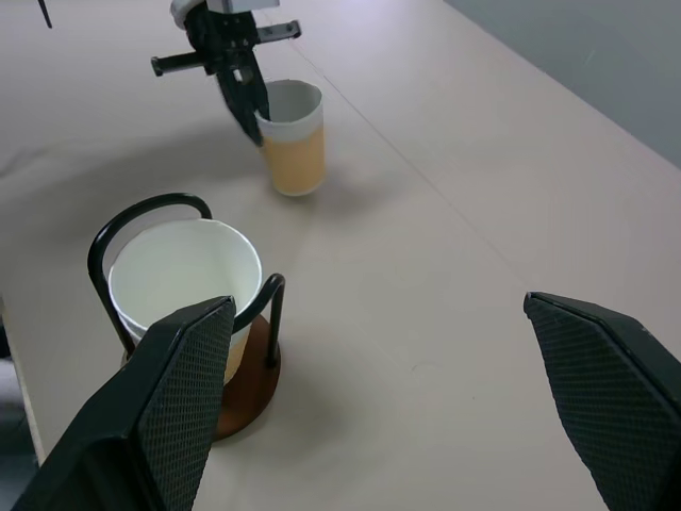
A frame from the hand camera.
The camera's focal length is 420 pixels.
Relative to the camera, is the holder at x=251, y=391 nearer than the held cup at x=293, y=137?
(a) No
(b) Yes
b
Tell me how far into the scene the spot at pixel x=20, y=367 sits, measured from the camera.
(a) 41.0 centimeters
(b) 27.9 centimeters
b
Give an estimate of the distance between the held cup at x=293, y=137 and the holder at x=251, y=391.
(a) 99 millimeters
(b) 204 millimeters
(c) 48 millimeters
b
